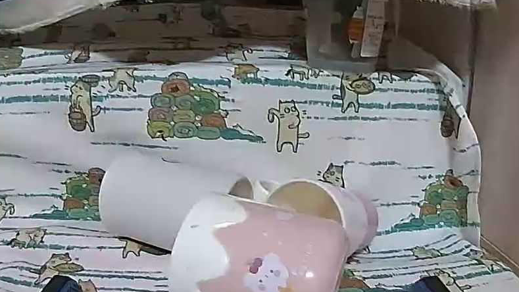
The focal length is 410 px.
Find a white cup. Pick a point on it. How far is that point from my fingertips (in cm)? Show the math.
Where the fingertips would meet: pixel (249, 274), depth ≈ 12.9 cm
White cup: pixel (146, 198), depth ≈ 31.4 cm
Forward = object depth − fingertip depth = 31.4 − 12.9 = 18.5 cm
Right of the fingertips ≈ -8.1 cm
Down from the fingertips ≈ -0.8 cm
Straight-line distance = √(forward² + right² + down²) = √(18.5² + (-8.1)² + (-0.8)²) = 20.2 cm
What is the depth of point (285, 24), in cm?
51.1
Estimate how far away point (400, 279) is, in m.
0.313
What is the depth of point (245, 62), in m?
0.404
